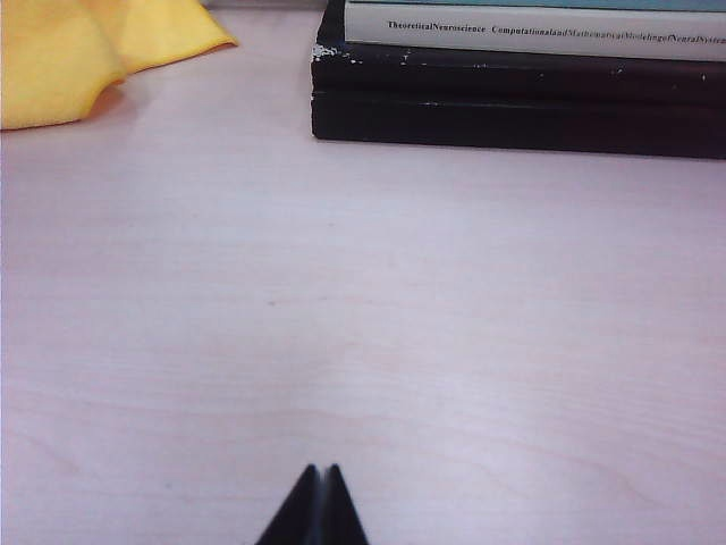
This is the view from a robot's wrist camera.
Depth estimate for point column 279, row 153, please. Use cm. 32.6
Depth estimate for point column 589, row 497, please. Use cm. 17.8
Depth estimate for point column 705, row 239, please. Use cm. 27.7
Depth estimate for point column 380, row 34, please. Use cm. 32.4
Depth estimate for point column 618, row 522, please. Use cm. 17.3
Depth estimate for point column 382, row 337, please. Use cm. 22.5
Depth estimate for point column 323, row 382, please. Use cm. 20.9
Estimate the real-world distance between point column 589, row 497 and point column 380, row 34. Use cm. 27.7
